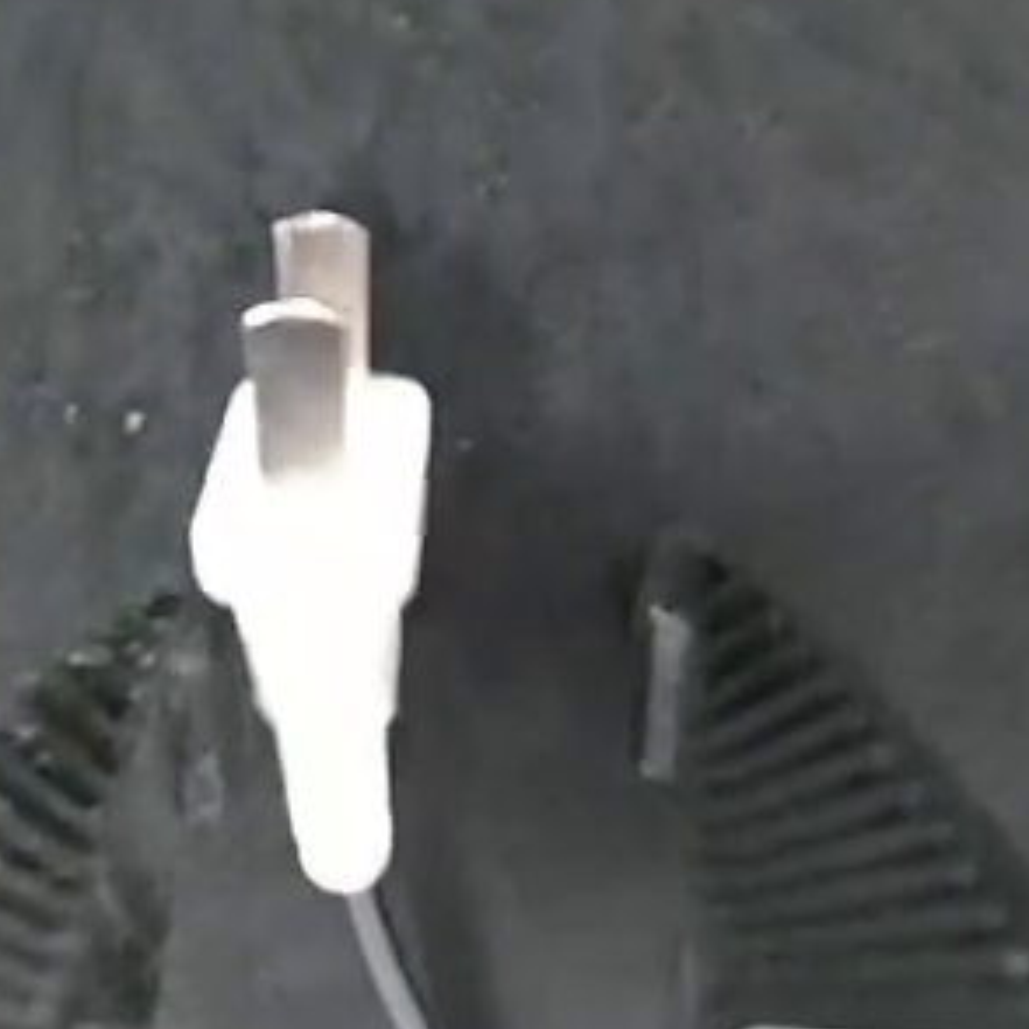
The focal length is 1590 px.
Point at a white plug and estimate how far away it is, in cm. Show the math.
Location: (309, 509)
Edge pixels: (190, 539), (416, 562)
Size in pixels = √((416 − 190)² + (562 − 539)²) = 227 px
Physical size ≈ 1.6 cm
Distance = focal length × physical size ÷ size in pixels = 1590 × 1.6 ÷ 227 = 11.2 cm
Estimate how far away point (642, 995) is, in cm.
14.5
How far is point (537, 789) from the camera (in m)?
0.134
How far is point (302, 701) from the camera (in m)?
0.109
